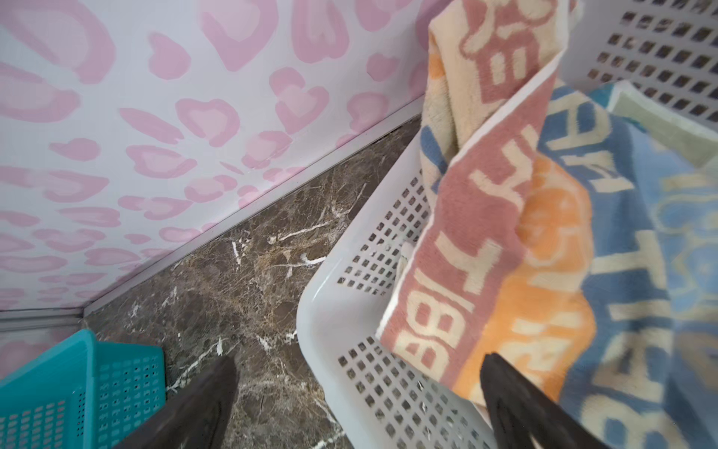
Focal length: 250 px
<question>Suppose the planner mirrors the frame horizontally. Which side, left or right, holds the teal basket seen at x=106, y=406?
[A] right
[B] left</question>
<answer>[A]</answer>
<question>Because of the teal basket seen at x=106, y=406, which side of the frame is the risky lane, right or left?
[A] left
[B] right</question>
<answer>[A]</answer>
